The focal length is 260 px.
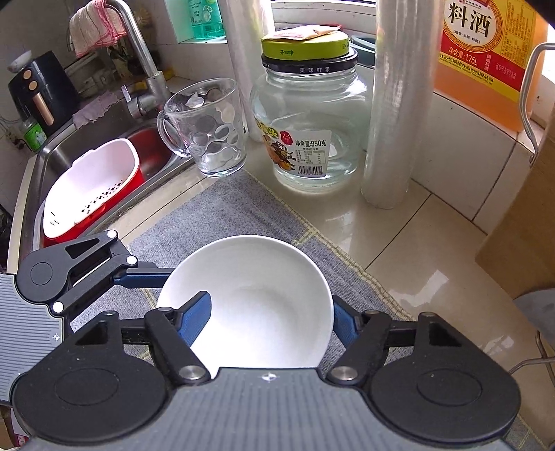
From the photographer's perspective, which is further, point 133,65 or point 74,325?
point 133,65

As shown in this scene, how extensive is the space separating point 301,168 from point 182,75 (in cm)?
53.3

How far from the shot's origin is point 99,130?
633 mm

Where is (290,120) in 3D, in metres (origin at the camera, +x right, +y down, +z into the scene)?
(0.017, -0.093, 0.191)

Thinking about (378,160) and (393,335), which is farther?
(378,160)

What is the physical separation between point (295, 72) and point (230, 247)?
0.445 ft

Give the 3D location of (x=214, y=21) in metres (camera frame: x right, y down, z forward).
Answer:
(-0.104, -0.421, 0.363)

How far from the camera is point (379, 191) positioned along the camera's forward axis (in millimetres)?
222

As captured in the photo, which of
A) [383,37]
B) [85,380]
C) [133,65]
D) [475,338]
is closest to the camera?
[85,380]

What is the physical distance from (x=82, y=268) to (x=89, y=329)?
9.4 cm

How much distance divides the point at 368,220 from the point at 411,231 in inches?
1.73

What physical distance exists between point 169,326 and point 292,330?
7.9 centimetres

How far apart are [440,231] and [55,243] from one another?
0.485 meters

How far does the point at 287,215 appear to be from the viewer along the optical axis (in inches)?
9.47

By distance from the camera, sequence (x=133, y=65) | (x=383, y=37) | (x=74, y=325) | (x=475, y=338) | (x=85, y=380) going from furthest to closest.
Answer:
(x=133, y=65)
(x=74, y=325)
(x=475, y=338)
(x=383, y=37)
(x=85, y=380)

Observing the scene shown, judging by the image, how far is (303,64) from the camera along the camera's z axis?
6.13 inches

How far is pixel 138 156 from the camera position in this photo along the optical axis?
1.231 feet

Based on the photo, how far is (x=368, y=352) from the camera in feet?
0.215

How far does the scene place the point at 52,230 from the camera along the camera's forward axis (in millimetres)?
299

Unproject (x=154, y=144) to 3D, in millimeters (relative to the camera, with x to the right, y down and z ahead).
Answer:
(-192, -155, 384)

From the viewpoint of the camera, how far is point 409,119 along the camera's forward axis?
6.13 inches

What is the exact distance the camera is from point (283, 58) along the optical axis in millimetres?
158

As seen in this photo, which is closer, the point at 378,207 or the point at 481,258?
the point at 481,258
